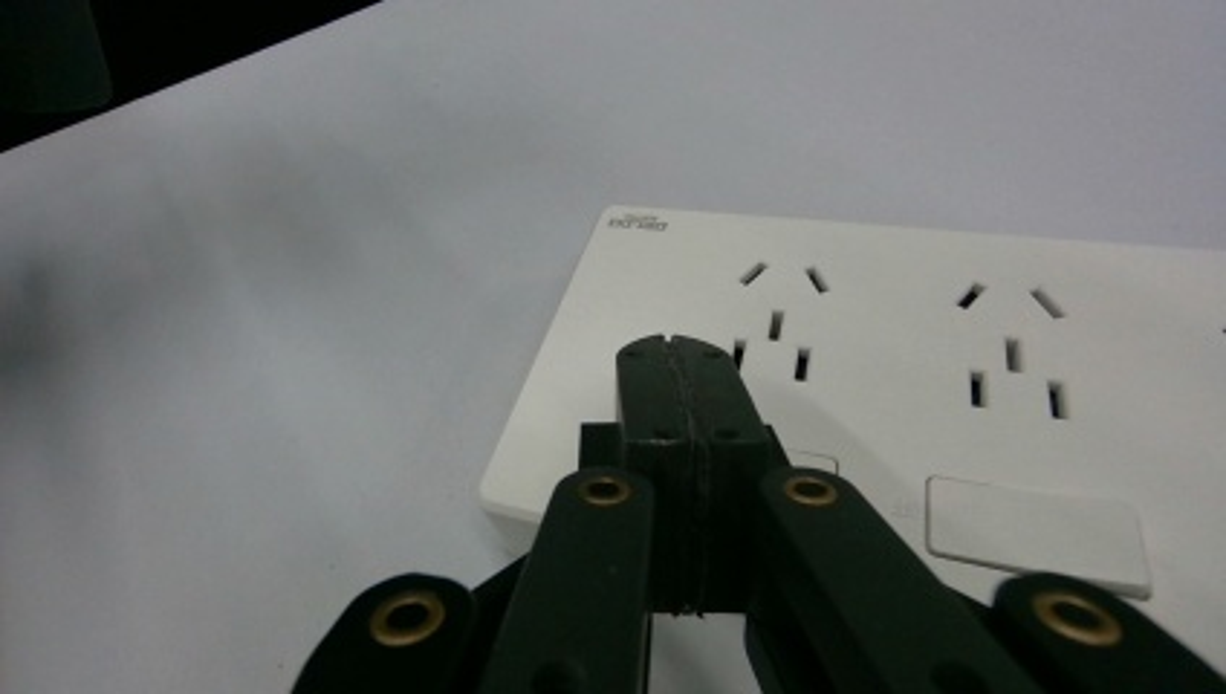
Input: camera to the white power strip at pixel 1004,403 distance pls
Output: 11.1 cm.
